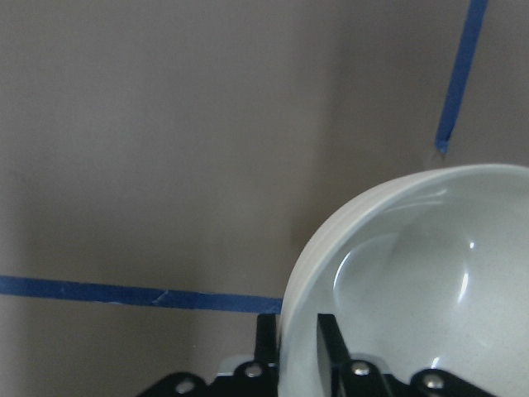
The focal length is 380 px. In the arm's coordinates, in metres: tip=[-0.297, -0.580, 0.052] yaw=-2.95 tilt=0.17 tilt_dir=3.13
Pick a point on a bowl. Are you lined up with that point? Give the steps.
Bowl: at (414, 274)
Going straight down, the gripper lands at: (274, 291)
Gap right in the picture ~ 0.070 m
Gap up in the picture ~ 0.011 m
Picture right, in the arm's axes = (cos(yaw), sin(yaw)) = (cos(-2.95), sin(-2.95)) = (-0.982, -0.190)
Picture up, in the arm's axes = (-sin(yaw), cos(yaw)) = (0.190, -0.982)
Move = gap right * picture right + gap up * picture up = 0.070 * (-0.982, -0.190) + 0.011 * (0.190, -0.982) = (-0.067, -0.024) m
New position = tip + move = (-0.297, -0.580) + (-0.067, -0.024) = (-0.364, -0.604) m
Distance to move = sqrt((-0.067)**2 + (-0.024)**2) = 0.071 m
Lined up (within 0.02 m)? 0.071 >= 0.02, so no
